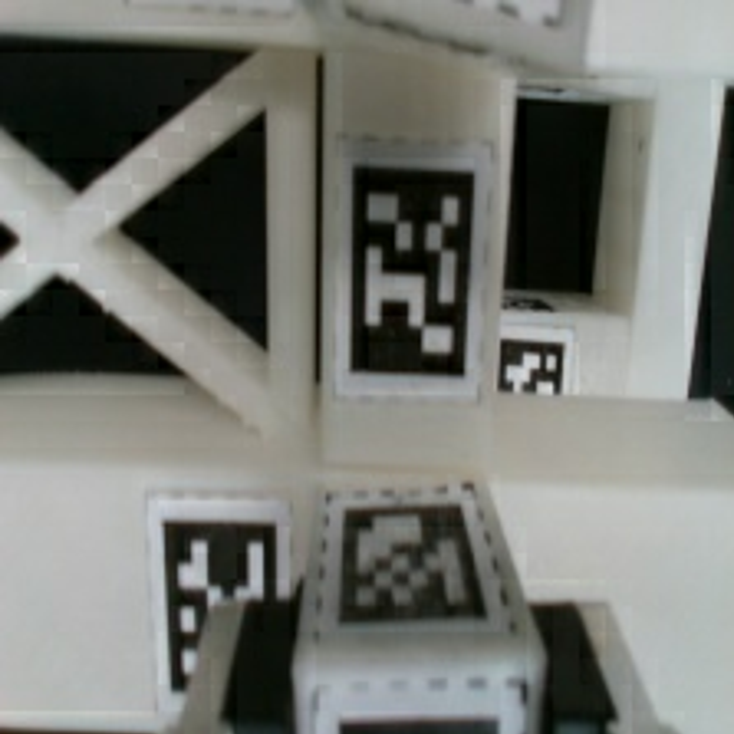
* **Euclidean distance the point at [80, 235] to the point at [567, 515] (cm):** 9.3
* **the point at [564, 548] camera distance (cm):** 9.6
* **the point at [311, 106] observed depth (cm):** 9.2
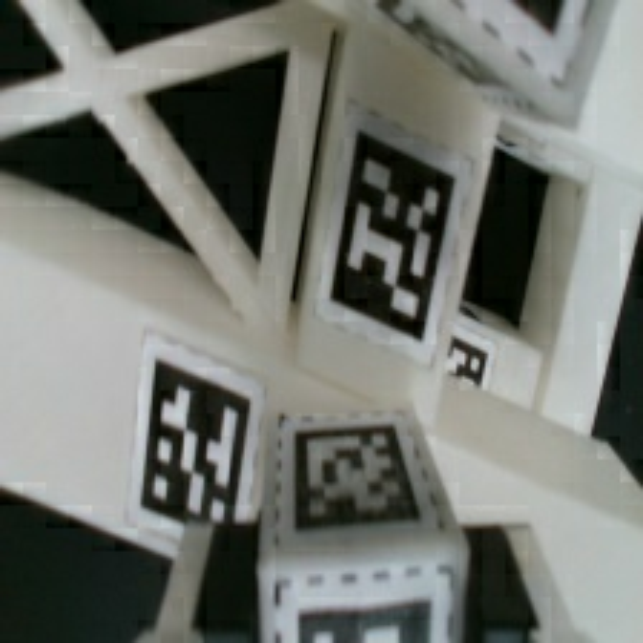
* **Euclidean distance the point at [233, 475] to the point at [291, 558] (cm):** 4.0
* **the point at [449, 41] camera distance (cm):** 6.2
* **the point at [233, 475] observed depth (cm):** 10.0
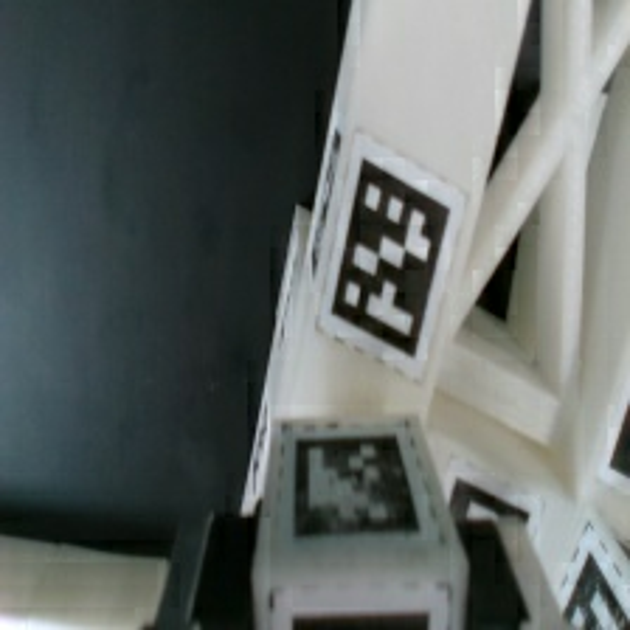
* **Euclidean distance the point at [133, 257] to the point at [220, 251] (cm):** 3.7
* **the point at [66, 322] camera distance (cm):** 19.5
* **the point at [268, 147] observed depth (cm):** 18.5
